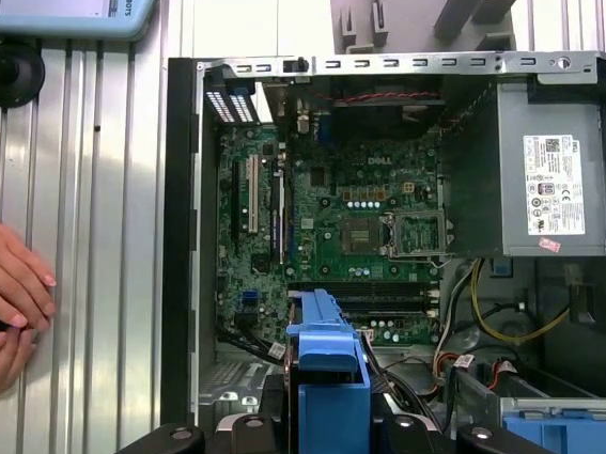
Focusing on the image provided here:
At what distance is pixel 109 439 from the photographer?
0.48 meters

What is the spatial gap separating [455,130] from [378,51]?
140mm

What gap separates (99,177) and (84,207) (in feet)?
0.13

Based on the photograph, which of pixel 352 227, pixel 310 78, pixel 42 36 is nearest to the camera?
pixel 310 78

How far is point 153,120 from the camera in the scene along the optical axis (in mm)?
512

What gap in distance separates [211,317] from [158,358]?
0.10 m

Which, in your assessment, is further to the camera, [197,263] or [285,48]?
[285,48]

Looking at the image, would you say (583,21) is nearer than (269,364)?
No

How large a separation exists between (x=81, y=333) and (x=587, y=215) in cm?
52.6

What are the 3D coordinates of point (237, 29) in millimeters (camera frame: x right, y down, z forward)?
(-79, -241, 516)

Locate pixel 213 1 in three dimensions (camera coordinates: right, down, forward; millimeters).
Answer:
(-111, -279, 522)

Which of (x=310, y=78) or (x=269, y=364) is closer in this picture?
(x=310, y=78)

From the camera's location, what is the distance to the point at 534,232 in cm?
32.6

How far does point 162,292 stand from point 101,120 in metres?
0.31

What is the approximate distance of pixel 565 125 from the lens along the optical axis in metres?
0.33

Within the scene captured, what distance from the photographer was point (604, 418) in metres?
0.31

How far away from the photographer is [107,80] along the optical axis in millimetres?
519

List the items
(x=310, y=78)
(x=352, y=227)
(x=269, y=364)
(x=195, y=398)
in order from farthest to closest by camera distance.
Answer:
1. (x=352, y=227)
2. (x=269, y=364)
3. (x=310, y=78)
4. (x=195, y=398)

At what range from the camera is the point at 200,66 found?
1.098 ft

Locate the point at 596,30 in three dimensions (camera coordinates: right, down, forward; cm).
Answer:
(34.2, -22.9, 49.7)

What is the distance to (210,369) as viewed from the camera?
0.43 metres

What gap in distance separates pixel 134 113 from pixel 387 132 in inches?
12.18

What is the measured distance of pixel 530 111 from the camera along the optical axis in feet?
1.10
